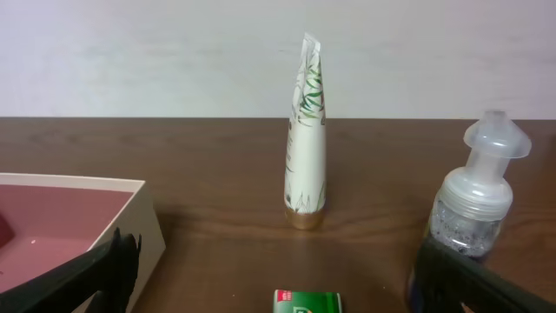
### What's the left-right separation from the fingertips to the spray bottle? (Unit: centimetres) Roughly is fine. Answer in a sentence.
The lateral shift required before the jaws line up with the spray bottle is 13 cm right.

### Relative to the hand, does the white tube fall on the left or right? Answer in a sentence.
With the gripper as reference, the white tube sits to the right.

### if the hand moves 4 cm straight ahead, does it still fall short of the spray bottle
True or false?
true

